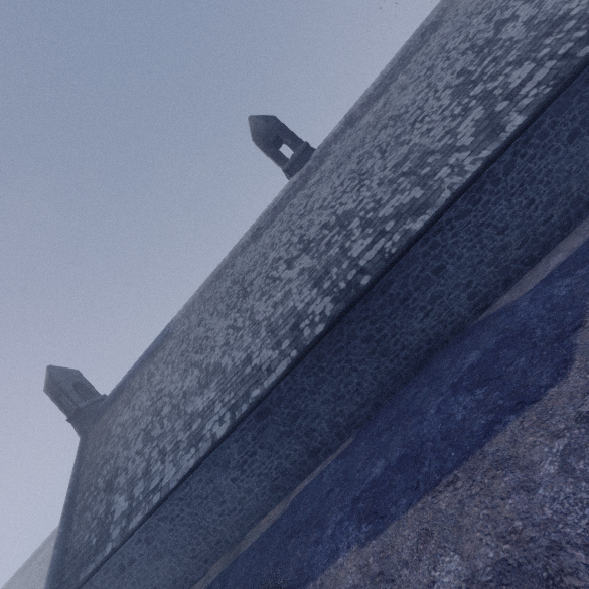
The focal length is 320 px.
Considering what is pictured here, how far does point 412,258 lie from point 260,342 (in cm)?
590

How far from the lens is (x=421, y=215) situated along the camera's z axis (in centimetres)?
922

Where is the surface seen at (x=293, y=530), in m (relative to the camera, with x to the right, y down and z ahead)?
(-0.02, 5.98, 8.21)

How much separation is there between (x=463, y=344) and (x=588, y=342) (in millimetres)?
3622

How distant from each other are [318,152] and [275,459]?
535 inches

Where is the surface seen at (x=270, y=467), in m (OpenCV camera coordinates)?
(-0.79, 5.67, 10.59)

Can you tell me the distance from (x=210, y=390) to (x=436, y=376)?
319 inches

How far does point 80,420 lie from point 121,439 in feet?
17.6

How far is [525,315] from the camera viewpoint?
7035mm

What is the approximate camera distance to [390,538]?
514cm

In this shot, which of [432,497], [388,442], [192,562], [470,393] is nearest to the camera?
[432,497]

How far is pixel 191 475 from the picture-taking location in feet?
36.9

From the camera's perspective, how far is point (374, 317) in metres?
9.60

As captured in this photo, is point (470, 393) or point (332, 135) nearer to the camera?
point (470, 393)

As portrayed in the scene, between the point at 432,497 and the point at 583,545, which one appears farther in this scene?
the point at 432,497

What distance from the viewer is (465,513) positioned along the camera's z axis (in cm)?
431

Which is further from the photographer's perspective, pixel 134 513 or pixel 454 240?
pixel 134 513

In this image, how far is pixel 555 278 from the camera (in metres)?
7.21

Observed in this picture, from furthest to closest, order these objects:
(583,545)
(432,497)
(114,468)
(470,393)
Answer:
(114,468)
(470,393)
(432,497)
(583,545)

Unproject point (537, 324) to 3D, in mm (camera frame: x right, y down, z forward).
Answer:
(4848, 600, 6382)

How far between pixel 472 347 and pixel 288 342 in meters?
5.33

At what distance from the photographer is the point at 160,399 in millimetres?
14704

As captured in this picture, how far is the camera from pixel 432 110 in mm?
11310
